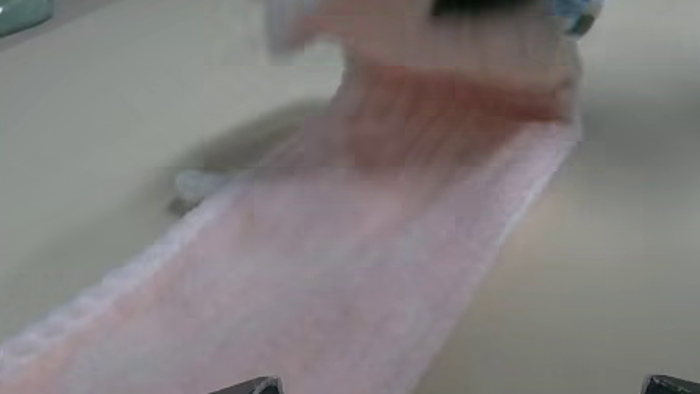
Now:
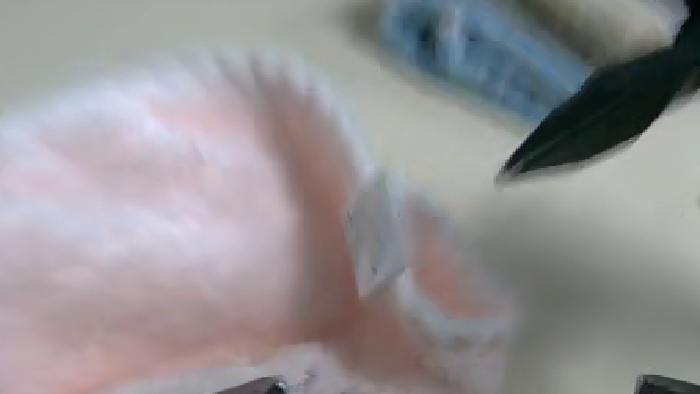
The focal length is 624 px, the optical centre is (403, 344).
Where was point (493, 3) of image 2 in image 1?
out of view
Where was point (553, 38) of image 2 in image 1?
out of view
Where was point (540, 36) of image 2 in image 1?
out of view
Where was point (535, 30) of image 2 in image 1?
out of view
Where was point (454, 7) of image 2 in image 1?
out of view
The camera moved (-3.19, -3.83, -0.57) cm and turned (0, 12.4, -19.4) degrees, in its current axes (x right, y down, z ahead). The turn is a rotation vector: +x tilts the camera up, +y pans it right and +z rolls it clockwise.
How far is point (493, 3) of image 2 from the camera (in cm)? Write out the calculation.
Same point in image 1: out of view, so can't triangulate
Depth by eye ≈ 38.3 cm
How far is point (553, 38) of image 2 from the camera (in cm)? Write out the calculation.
Same point in image 1: out of view, so can't triangulate
Depth by eye ≈ 38.4 cm
